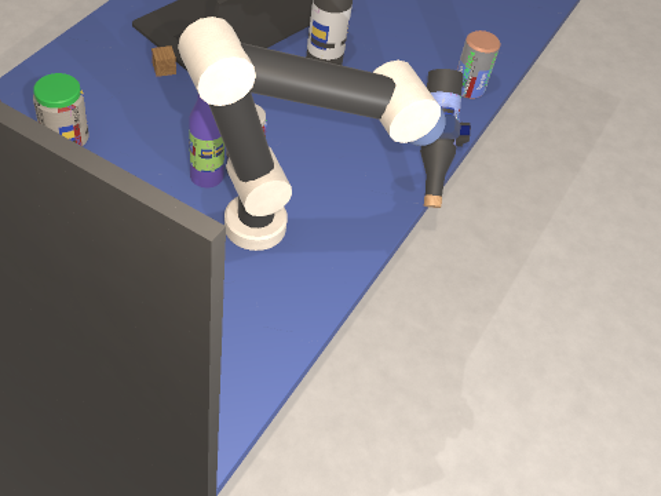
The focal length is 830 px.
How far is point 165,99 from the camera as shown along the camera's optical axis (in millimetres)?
1599

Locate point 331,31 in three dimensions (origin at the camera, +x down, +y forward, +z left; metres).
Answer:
(-0.419, 1.615, -0.001)

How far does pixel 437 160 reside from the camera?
1.420 metres

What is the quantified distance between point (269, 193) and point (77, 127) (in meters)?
0.402

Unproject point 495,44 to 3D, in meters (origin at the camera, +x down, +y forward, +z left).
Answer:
(-0.389, 1.622, -0.314)

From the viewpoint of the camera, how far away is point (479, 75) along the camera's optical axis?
1.653 meters

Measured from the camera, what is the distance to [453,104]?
1.425 metres

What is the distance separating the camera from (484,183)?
2.901m

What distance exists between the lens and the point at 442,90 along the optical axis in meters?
1.423

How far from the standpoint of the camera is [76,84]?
142.1cm

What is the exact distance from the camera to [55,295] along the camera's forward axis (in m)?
0.900

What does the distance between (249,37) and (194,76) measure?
59.4cm

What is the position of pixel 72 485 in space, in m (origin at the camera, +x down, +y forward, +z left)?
(0.403, 1.390, 0.437)

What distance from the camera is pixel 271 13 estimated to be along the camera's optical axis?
162.5 cm
